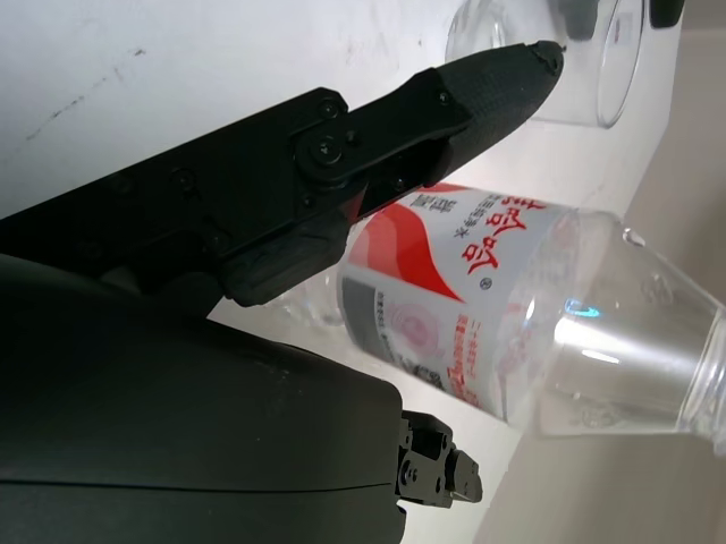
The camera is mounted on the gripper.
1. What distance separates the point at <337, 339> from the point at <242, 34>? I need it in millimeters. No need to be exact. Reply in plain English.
The point at <337, 339> and the point at <242, 34> are 149mm apart.
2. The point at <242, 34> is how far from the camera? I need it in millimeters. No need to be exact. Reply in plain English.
The camera is separated from the point at <242, 34> by 151mm.
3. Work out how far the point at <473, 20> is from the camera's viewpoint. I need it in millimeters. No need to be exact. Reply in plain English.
In this image, the depth of the point at <473, 20> is roughly 235mm.
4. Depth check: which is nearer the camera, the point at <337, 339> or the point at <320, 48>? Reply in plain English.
In this photo, of the point at <337, 339> and the point at <320, 48>, the one closer to the camera is the point at <320, 48>.
